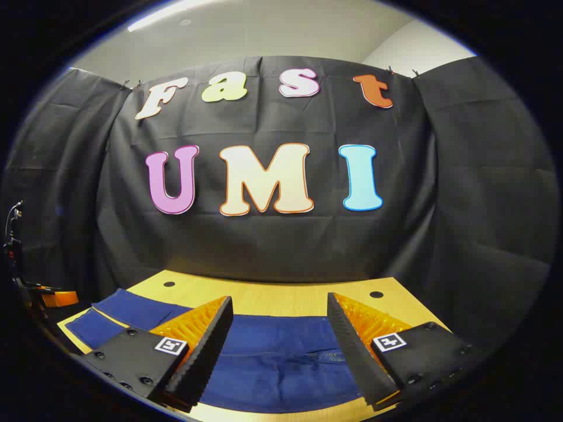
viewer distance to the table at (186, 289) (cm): 58.7
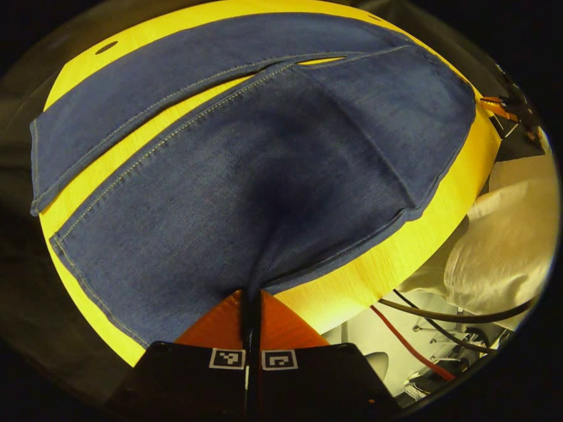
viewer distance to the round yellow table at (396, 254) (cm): 15.4
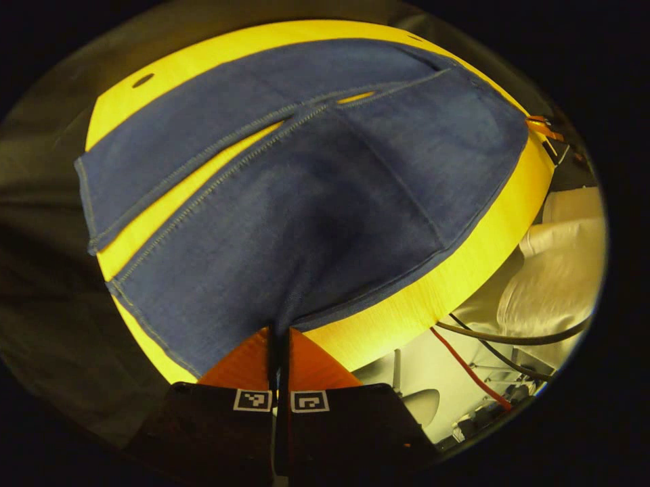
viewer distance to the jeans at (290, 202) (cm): 16.8
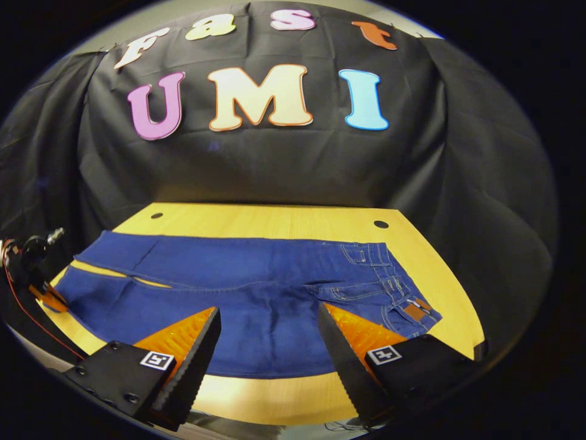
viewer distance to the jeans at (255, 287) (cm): 32.6
